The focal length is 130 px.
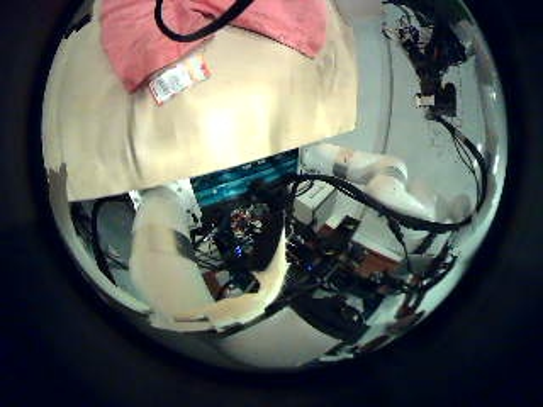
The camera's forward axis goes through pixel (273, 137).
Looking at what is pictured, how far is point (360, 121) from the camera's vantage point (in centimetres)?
95.7

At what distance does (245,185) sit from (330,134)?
344 mm

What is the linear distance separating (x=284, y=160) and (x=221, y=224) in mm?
269

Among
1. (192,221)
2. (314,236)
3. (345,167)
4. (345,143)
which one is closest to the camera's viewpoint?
(314,236)

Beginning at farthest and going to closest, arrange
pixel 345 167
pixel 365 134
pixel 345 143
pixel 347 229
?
pixel 345 143, pixel 365 134, pixel 345 167, pixel 347 229

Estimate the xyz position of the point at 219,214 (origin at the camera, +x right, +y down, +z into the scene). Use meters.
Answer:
(-0.142, 0.204, 0.291)

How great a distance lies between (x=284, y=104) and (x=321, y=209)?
1106 mm

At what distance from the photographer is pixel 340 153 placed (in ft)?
1.124

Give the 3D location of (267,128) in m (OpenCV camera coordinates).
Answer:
(-0.013, -0.020, 0.274)

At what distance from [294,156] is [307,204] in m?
0.815

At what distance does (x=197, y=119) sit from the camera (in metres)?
0.185

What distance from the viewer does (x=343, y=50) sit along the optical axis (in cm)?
43.7

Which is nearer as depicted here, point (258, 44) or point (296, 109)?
point (258, 44)

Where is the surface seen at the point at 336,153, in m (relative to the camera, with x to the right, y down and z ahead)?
(0.184, 0.047, 0.349)

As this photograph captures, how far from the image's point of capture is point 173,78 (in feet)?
0.486

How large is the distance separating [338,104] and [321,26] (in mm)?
291

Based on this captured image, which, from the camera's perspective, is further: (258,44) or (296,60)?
(296,60)

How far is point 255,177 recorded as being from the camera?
339mm

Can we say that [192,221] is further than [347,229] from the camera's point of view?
Yes

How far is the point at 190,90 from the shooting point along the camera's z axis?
0.554 ft

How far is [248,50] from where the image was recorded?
0.210 metres

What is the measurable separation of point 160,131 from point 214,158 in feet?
0.333

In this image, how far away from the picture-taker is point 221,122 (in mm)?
211
